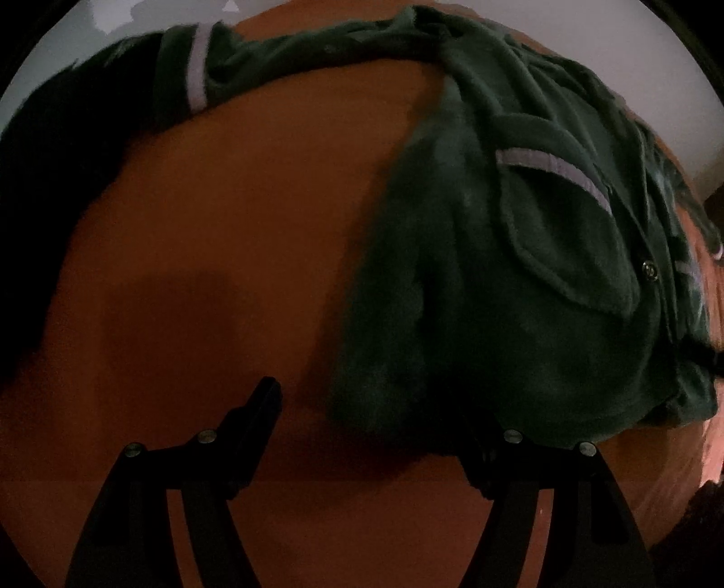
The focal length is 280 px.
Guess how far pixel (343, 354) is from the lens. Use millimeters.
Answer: 125
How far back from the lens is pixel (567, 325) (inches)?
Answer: 4.7
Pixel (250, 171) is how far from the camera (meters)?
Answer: 0.150
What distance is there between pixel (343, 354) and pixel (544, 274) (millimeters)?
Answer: 112
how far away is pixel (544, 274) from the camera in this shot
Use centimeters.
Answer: 12.3
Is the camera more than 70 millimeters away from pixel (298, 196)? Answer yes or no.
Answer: Yes.
